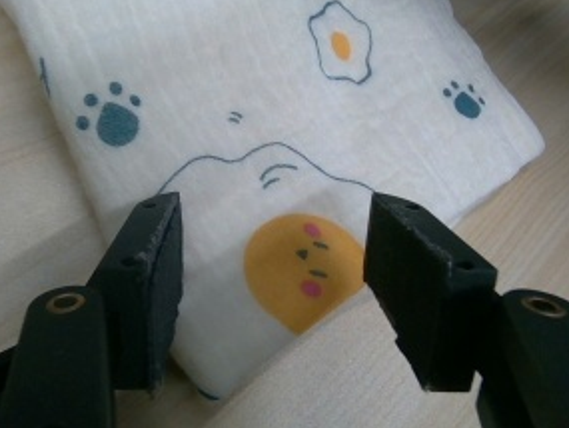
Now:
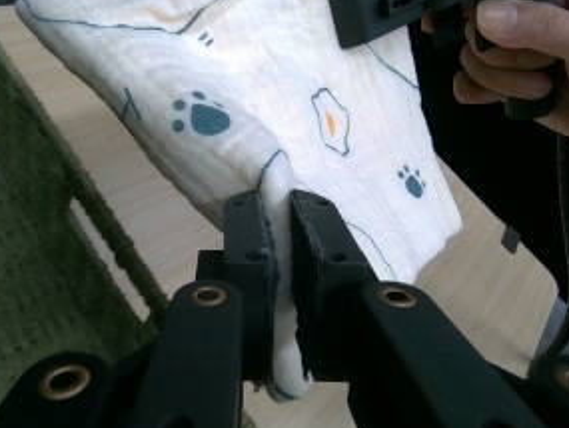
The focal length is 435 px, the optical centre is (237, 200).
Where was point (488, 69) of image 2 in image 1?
out of view
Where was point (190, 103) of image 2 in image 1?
moved
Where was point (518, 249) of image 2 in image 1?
out of view
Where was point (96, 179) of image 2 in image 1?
out of view
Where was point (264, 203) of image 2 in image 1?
moved
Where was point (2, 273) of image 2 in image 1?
out of view
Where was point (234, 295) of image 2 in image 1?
on the gripper
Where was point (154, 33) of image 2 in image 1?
moved
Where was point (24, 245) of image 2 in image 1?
out of view
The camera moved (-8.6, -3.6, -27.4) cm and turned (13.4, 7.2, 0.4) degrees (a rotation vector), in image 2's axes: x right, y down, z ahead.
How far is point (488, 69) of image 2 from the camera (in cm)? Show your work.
Match in image 1: out of view, so can't triangulate
Estimated depth ~ 22.9 cm
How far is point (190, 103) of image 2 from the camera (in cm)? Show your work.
Match in image 1: it moved, so can't triangulate
Estimated depth ~ 11.8 cm
